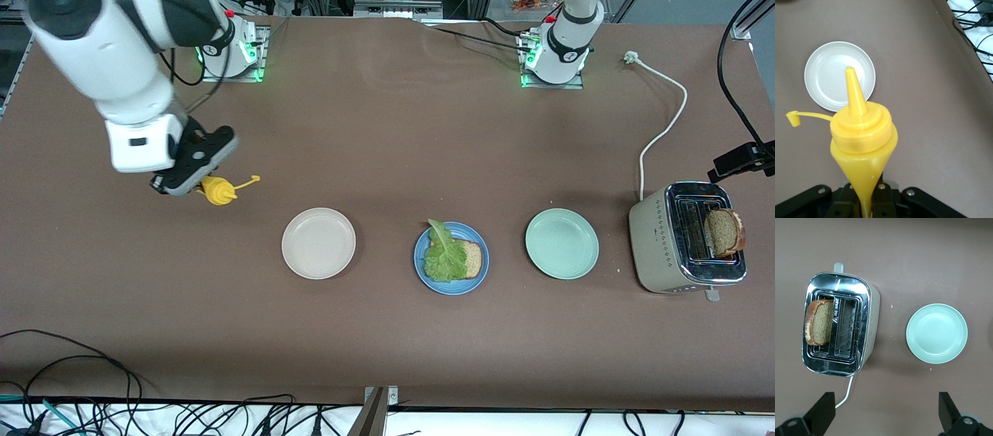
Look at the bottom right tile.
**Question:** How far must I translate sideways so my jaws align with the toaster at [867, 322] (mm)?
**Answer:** 63mm to the left, approximately.

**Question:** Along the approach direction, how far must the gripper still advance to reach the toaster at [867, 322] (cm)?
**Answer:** Close to 25.6cm.

